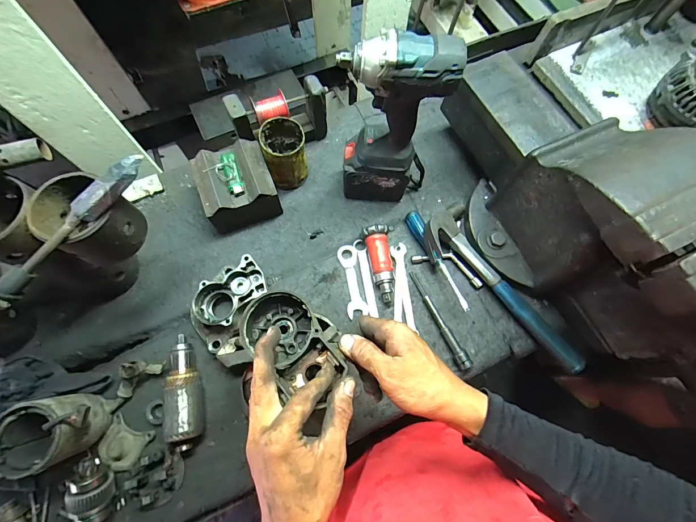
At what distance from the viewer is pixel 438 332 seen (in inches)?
21.96

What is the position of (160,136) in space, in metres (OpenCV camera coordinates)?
(-0.622, -0.413, 1.082)

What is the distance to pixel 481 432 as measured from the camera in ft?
0.971

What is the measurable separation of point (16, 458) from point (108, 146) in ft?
1.836

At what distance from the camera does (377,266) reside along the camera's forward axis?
56.2cm

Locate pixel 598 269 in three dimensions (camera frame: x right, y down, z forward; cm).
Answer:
(35.0, 1.2, 46.2)

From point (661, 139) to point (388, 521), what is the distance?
538mm

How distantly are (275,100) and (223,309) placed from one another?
1.188 feet

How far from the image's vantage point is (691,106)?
23.87 inches

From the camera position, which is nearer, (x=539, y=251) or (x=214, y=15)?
(x=539, y=251)

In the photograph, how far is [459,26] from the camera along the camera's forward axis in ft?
2.953

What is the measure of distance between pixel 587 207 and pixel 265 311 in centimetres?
41.0

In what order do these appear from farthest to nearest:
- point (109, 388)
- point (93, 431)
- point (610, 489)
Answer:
point (109, 388), point (93, 431), point (610, 489)

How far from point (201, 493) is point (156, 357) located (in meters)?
0.217

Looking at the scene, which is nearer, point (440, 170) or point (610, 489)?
point (610, 489)

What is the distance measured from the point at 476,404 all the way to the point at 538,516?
88mm

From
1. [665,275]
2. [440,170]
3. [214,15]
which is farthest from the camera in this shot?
[214,15]

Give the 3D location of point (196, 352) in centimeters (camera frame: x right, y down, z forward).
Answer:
(-25.0, 15.1, 54.5)

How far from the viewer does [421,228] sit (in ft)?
1.941

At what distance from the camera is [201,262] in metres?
0.584

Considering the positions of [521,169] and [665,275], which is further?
[521,169]

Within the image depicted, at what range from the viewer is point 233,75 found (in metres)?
1.185

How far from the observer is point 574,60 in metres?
0.737
